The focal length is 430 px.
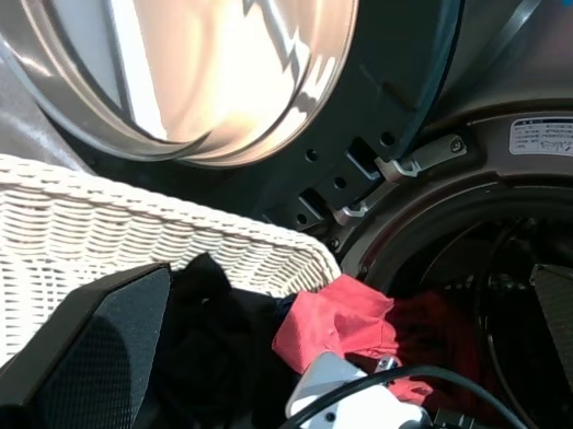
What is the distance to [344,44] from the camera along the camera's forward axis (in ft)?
0.915

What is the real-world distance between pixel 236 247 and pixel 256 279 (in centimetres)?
4.8

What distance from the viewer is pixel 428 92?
10.92 inches

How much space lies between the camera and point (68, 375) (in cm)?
6.8

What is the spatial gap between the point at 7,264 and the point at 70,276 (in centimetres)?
3.3

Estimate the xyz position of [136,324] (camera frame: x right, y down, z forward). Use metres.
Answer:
(-0.032, 0.023, 0.091)

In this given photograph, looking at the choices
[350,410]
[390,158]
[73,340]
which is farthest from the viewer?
[390,158]

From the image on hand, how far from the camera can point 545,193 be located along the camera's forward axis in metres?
0.265

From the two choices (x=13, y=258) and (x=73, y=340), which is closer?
(x=73, y=340)

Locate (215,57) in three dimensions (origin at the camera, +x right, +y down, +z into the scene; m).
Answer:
(-0.049, -0.109, 0.305)

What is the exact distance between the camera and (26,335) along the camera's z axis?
0.236m

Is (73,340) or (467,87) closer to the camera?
(73,340)

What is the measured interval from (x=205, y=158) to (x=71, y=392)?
295 millimetres

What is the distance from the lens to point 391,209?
1.154 ft

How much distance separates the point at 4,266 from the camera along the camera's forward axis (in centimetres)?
24.0

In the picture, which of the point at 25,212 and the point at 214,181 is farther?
the point at 214,181

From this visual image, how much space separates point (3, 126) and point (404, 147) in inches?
24.16

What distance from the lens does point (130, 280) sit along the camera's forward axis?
3.58 inches

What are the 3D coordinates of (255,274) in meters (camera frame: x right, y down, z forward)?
(-0.024, 0.048, 0.342)

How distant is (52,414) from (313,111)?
0.274m

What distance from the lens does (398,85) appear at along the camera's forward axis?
27.9 centimetres

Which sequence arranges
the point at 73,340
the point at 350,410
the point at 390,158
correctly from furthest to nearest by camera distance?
the point at 390,158
the point at 350,410
the point at 73,340

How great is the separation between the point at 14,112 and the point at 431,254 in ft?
2.119
